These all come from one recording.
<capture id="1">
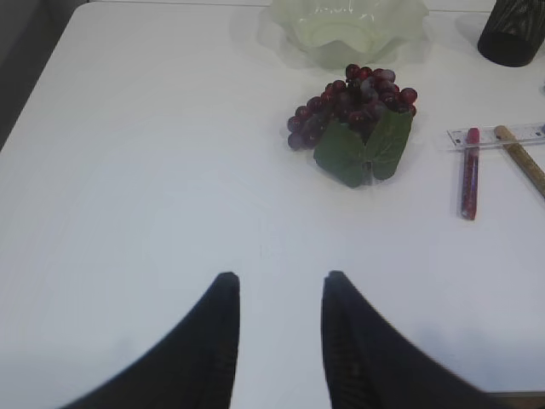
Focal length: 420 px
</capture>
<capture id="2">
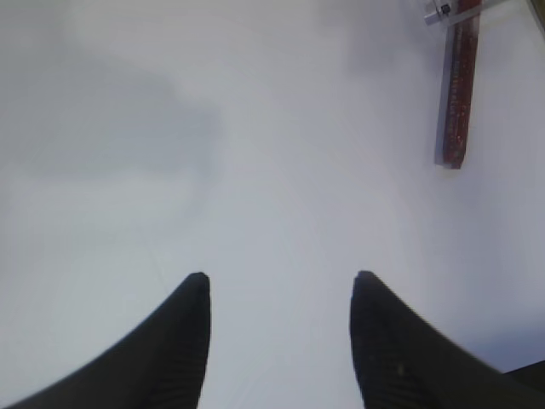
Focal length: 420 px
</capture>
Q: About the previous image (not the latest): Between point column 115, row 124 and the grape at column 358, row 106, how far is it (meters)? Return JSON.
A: {"value_m": 0.282}
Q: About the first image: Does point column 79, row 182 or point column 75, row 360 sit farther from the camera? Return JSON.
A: {"value": "point column 79, row 182"}
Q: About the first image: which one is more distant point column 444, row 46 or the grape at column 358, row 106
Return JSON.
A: {"value": "point column 444, row 46"}
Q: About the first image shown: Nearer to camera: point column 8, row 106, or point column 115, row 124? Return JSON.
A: {"value": "point column 115, row 124"}
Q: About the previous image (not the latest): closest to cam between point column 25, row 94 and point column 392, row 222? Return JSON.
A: {"value": "point column 392, row 222"}
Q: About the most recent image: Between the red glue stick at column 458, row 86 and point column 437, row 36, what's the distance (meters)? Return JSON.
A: {"value_m": 0.036}
